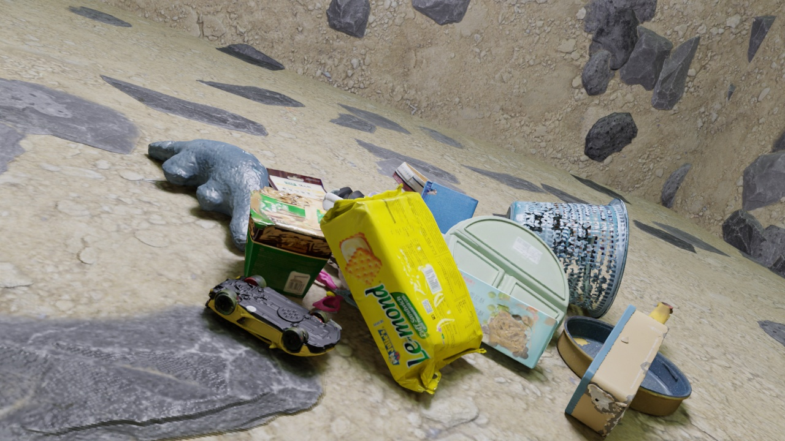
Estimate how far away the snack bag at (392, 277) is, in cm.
67.7
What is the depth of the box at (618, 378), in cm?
72.2
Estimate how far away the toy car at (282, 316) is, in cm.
61.3
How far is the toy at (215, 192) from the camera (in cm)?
89.5
